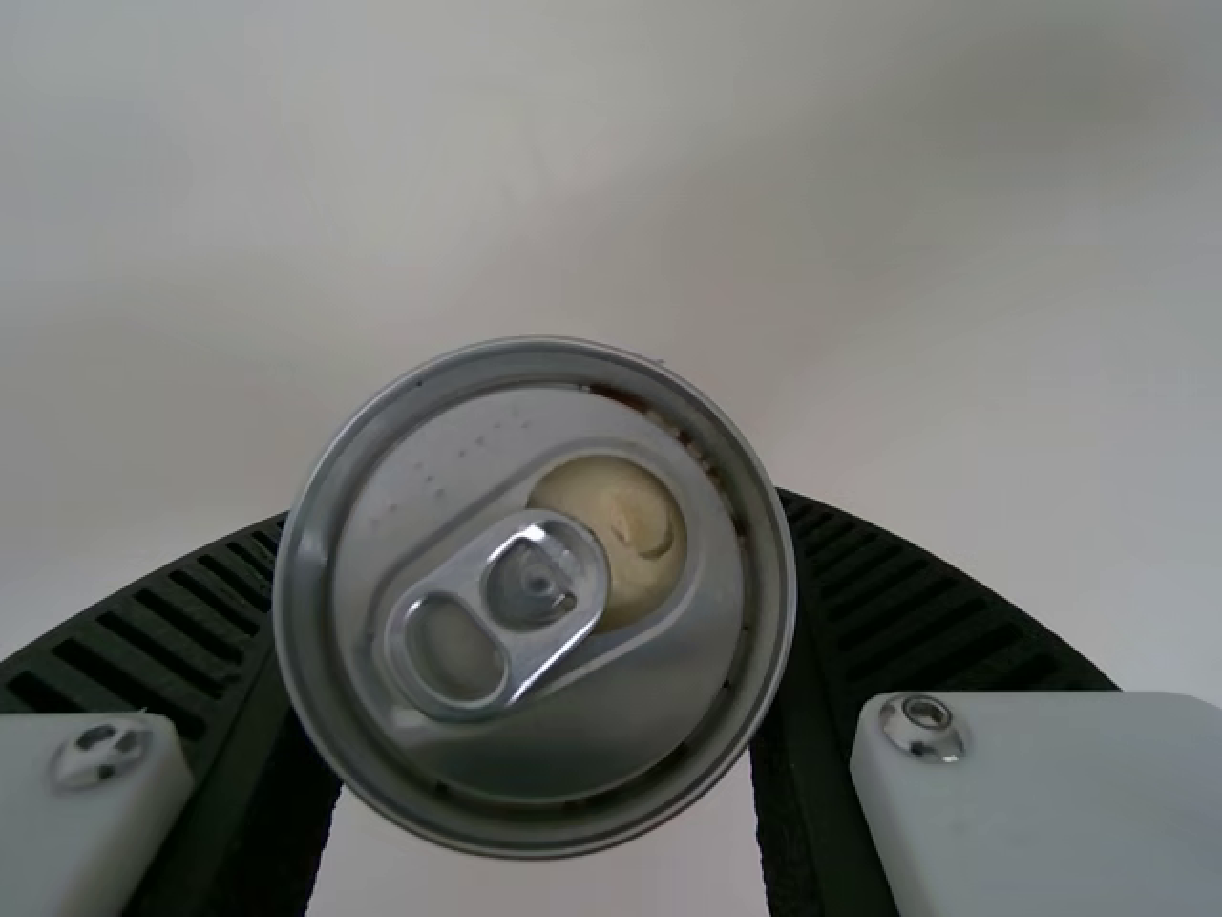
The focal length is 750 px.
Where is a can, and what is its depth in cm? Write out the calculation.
Location: (537, 593)
Edge pixels: (456, 846), (612, 351)
Span in the image = √((612 - 456)² + (846 - 351)²) = 519 px
Real span ≈ 5.9 cm
Distance = focal length × real span / span in the image = 750 × 5.9 / 519 = 8.5 cm
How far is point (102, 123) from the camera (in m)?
0.26
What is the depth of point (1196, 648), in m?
0.28
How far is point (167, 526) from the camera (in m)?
0.24
